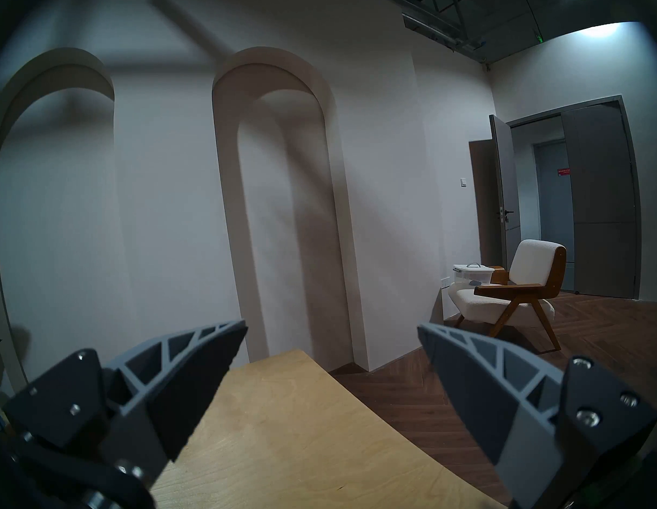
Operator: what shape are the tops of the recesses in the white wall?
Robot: They are rounded arches.
Operator: in the picture how much farther away the surface at (577,147) is than the surface at (458,472)
Robot: 1.37 meters more distance.
Operator: how far away is the surface at (387,35) from the camera in this shot
Robot: Close to 1.91 meters.
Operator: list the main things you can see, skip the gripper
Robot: wooden tabletop, armchair, white container, arched niches, grey double door
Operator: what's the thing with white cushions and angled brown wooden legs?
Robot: an armchair
Operator: depth from camera for the wooden table @ (288,413)
Robot: The camera is 0.43 meters from the wooden table @ (288,413).
